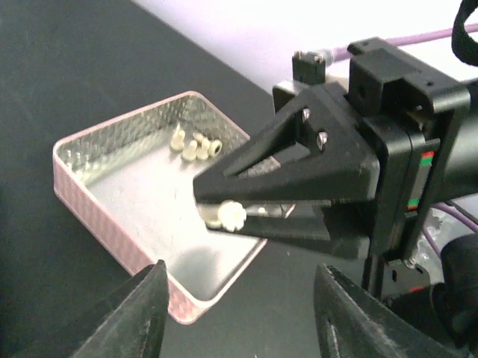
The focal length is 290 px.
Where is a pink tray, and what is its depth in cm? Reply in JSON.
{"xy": [112, 224], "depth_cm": 20.8}
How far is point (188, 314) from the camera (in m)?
0.213
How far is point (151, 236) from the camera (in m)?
0.258
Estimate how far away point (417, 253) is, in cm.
39.9
